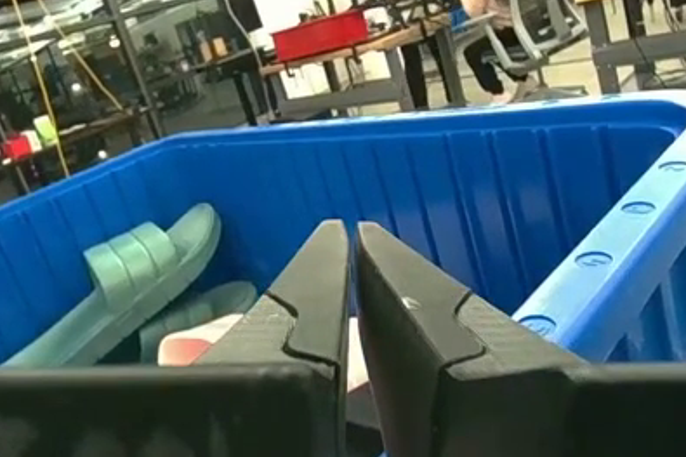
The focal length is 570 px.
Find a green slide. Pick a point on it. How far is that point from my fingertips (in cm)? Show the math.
Where the fingertips would meet: pixel (364, 243), depth ≈ 10.9 cm
Green slide: pixel (148, 263), depth ≈ 52.5 cm
Forward = object depth − fingertip depth = 52.5 − 10.9 = 41.6 cm
Right of the fingertips ≈ -16.0 cm
Down from the fingertips ≈ 8.9 cm
Distance = √(forward² + right² + down²) = √(41.6² + (-16.0)² + 8.9²) = 45.5 cm
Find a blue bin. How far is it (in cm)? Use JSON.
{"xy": [549, 197], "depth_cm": 31.3}
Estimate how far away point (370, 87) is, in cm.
362.8
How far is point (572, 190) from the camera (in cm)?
30.2
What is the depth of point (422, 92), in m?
3.697
